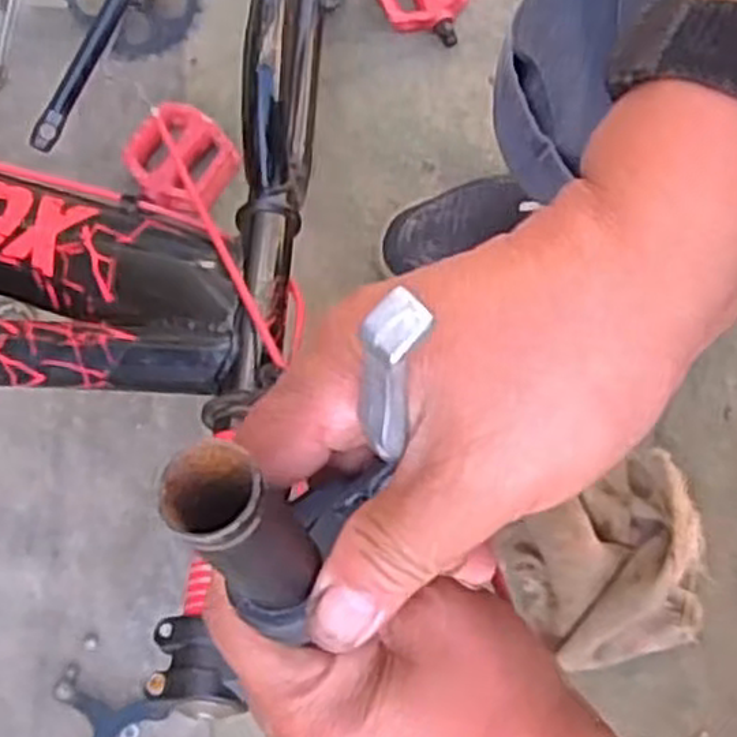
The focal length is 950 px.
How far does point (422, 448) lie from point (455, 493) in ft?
0.04

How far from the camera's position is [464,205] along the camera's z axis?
2.285 feet

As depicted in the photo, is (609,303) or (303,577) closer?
(609,303)

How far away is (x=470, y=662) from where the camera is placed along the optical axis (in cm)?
27.9

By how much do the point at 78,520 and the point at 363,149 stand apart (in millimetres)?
354

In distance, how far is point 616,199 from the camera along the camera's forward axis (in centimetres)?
21.4

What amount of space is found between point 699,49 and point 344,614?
0.16 metres

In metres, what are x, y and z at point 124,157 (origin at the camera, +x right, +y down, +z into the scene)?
(-0.187, -0.162, 0.719)

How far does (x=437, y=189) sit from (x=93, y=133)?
0.28 metres

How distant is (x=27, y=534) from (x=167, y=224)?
0.27 meters

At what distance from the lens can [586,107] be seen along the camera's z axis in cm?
46.4

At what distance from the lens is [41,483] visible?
27.53 inches

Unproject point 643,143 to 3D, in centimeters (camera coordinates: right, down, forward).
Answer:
(6.2, -5.1, 21.3)

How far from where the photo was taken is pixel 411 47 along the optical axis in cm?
75.9

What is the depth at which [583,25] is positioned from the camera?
43.2 cm

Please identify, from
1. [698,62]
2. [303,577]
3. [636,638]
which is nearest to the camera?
[698,62]

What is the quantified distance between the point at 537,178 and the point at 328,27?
31.5cm

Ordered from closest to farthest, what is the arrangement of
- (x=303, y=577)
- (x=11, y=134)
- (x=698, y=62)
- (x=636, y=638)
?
(x=698, y=62) < (x=303, y=577) < (x=636, y=638) < (x=11, y=134)

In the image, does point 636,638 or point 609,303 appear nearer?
point 609,303

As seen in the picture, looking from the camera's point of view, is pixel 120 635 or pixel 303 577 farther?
pixel 120 635

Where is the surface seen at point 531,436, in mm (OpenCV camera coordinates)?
(36, 15, 211)

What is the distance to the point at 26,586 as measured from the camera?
69.1 cm

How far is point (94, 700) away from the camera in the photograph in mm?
672
